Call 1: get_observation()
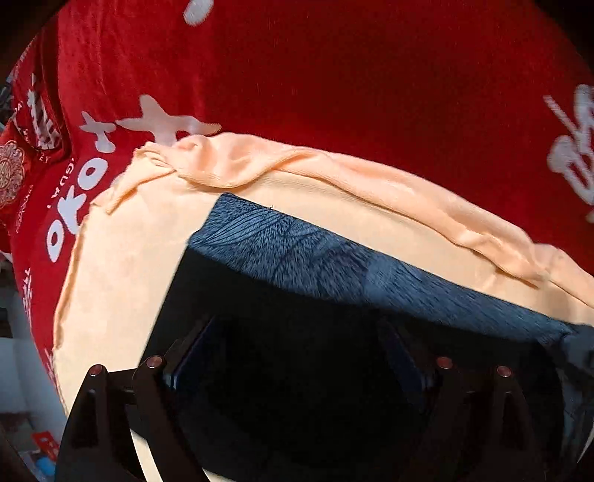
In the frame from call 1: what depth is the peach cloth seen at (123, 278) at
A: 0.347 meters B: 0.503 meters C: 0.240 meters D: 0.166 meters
D
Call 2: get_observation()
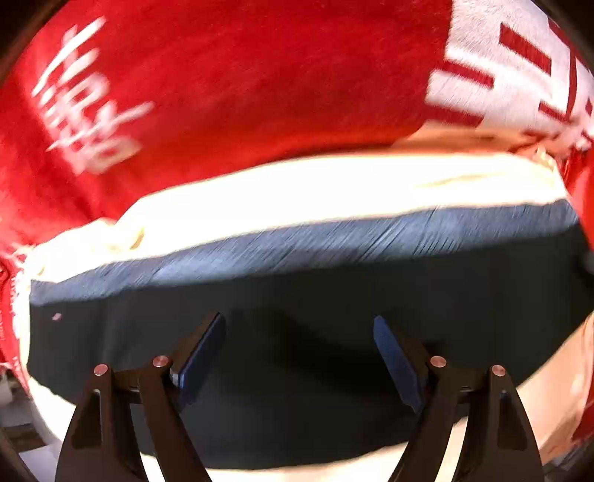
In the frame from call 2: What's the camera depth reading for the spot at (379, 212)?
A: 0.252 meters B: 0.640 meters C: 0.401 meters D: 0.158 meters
D
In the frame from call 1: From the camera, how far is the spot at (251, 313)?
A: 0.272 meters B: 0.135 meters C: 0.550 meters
B
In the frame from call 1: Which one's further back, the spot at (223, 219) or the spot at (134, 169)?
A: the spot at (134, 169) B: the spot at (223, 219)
A
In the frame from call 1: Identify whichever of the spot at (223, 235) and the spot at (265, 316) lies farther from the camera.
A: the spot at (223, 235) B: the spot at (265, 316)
A
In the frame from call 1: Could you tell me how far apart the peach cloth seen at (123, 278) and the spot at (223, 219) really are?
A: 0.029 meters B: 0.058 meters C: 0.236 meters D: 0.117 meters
D
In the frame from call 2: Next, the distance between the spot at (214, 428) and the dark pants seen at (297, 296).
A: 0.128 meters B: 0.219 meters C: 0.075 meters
A
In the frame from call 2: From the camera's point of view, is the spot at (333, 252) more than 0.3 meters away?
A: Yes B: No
B
